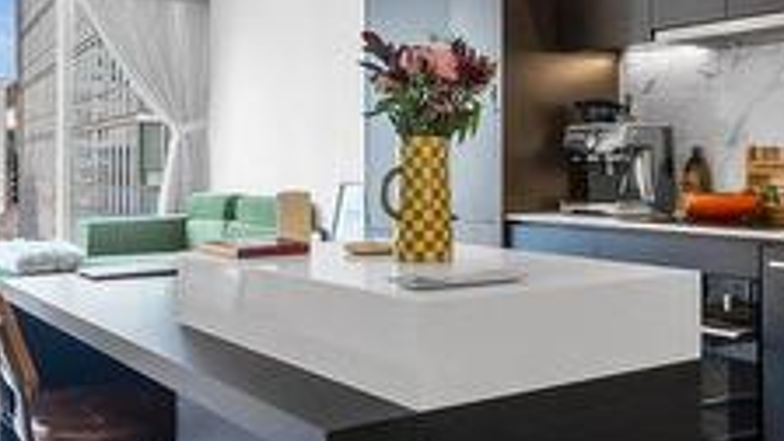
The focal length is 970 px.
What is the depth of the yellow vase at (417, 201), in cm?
183.4
